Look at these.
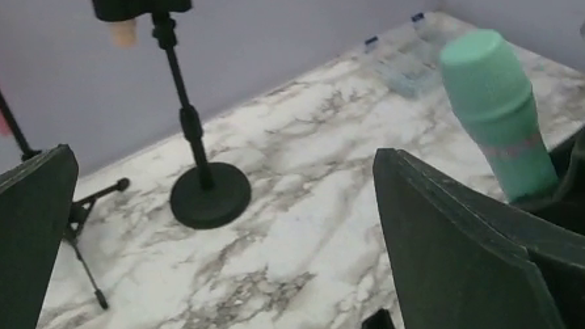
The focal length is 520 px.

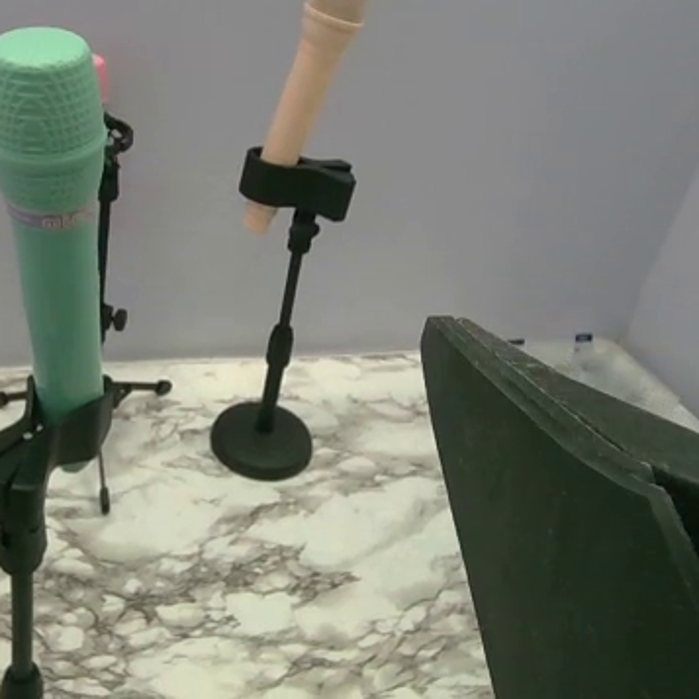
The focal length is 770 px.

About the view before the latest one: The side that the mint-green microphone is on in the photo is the right.
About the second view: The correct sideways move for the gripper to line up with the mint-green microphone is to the left.
